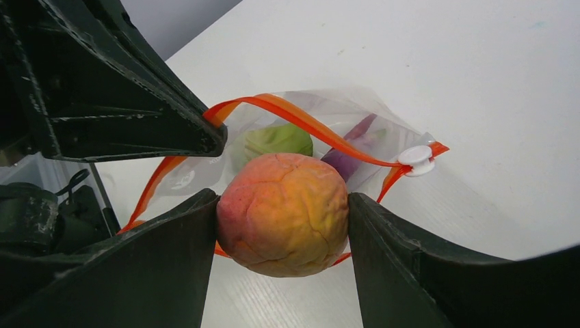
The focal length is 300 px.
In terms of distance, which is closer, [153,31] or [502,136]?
[502,136]

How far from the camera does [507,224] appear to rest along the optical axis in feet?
0.994

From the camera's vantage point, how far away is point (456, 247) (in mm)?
81

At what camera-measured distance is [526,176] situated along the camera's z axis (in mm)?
317

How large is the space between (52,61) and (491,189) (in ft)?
1.272

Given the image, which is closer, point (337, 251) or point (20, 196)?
point (337, 251)

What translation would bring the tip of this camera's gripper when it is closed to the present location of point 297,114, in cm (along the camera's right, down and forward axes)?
(0.7, -4.3, 0.2)

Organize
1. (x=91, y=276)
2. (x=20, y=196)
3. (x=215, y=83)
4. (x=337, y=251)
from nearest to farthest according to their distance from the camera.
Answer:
(x=91, y=276) < (x=337, y=251) < (x=20, y=196) < (x=215, y=83)

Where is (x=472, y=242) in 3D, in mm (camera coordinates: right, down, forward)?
(194, 83, 305)

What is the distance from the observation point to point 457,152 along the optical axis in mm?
348

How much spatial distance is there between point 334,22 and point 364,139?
0.233 meters

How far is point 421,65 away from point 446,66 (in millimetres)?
32

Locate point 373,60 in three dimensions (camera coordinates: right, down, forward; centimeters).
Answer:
(12.9, -15.3, 43.9)

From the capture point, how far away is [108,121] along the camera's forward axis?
5.91 inches

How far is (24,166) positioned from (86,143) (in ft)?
1.896

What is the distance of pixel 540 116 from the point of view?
33.9cm

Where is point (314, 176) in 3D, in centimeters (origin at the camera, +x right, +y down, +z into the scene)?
(1.2, 0.6, 13.1)

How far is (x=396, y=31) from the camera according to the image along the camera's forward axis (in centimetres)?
45.1

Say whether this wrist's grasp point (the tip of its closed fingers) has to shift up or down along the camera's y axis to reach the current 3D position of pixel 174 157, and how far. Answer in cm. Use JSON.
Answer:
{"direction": "up", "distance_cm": 2.1}

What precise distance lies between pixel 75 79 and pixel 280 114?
0.319ft

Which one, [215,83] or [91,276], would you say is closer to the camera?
[91,276]

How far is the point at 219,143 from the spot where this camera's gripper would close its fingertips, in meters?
0.047

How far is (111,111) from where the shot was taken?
145 millimetres

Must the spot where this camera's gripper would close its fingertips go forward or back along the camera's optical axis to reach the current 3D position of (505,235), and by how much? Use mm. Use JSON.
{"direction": "forward", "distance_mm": 151}

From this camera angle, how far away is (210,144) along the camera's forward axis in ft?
0.530

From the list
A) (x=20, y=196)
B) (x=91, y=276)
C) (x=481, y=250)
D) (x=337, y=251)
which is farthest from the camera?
(x=20, y=196)

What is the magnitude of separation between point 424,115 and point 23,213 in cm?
49.3
